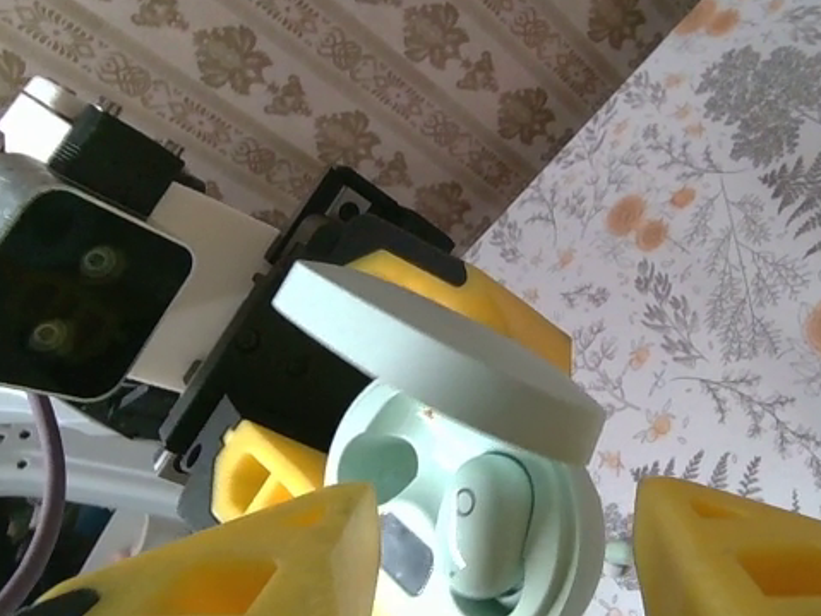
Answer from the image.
What is the distance that the fingertips are from the pale earbud? No need to be exact.
Answer:
approx. 1 cm
